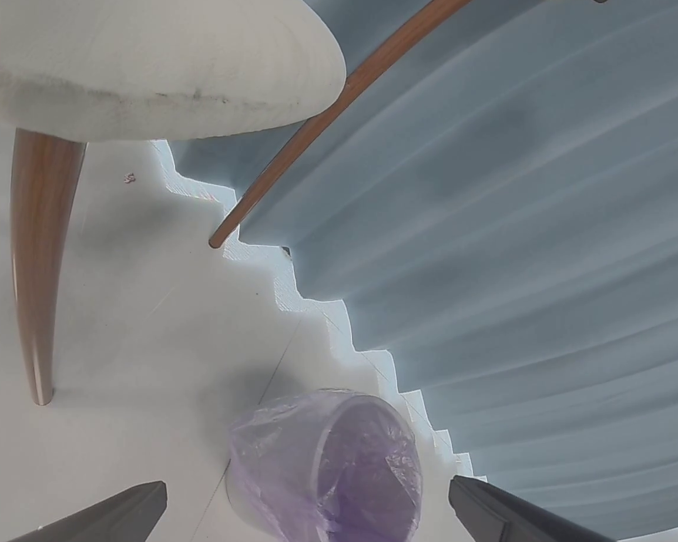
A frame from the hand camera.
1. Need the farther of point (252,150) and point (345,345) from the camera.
point (345,345)
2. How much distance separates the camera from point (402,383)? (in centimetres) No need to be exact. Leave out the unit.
81
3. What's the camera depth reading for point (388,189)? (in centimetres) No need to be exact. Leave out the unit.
57
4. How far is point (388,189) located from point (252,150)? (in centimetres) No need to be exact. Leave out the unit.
27
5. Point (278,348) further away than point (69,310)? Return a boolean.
True
